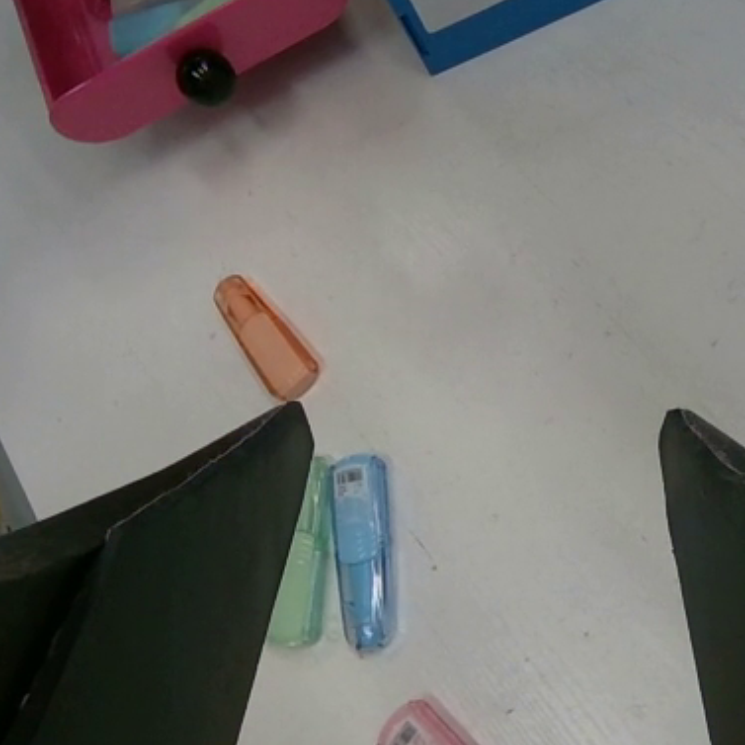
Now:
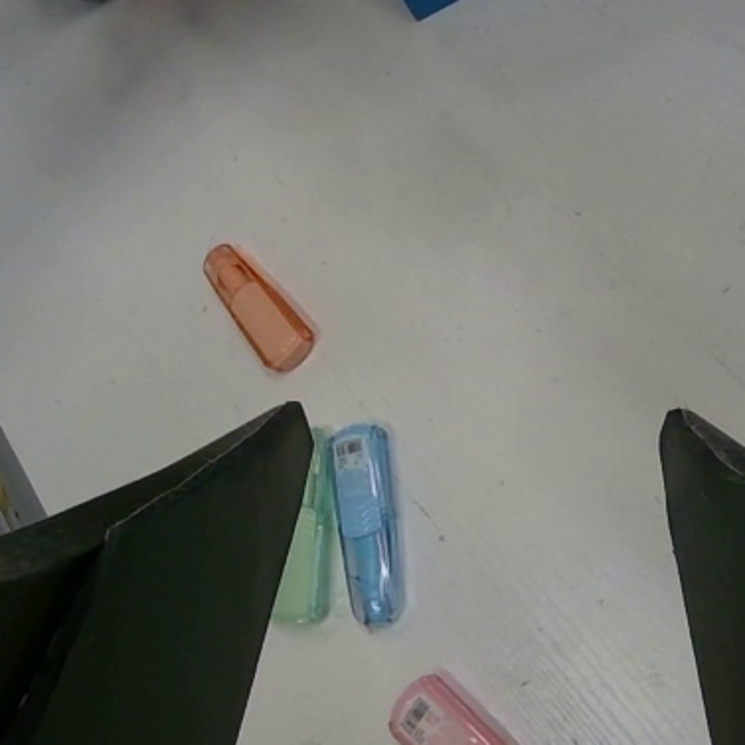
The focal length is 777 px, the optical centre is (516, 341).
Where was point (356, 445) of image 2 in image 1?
[356, 474]
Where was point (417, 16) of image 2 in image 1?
[432, 72]
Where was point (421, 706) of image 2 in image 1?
[409, 730]
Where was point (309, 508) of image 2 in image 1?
[306, 533]
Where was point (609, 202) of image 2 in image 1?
[607, 256]
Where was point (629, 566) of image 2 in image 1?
[614, 601]
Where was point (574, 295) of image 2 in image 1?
[571, 341]
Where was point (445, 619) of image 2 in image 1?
[435, 646]
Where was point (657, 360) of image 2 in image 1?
[647, 406]
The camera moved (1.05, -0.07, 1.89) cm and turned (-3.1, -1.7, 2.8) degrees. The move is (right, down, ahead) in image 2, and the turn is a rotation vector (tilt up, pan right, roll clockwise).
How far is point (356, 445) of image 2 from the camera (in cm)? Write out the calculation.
Same point in image 1: (356, 474)
Lens distortion: small
Without the rotation = (356, 474) rotated by (3.1, 1.7, -2.8) degrees = (387, 437)
Shift in x = 387 - 356 = 31 px
Pixels from centre = 387 - 516 = -129 px
Depth = (focal length * move right - pixels from centre * move ahead) / shift = (777 * 1.05 - (-129) * 1.89) / 31 = (815.85 - (-243.81)) / 31 = 1059.66 / 31 = 34.2 cm
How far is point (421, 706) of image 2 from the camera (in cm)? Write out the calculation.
Same point in image 1: (409, 730)
Lens distortion: small
Without the rotation = (409, 730) rotated by (3.1, 1.7, -2.8) degrees = (452, 682)
Shift in x = 452 - 421 = 31 px
Pixels from centre = 452 - 516 = -64 px
Depth = (focal length * move right - pixels from centre * move ahead) / shift = (777 * 1.05 - (-64) * 1.89) / 31 = (815.85 - (-120.96)) / 31 = 936.81 / 31 = 30.2 cm
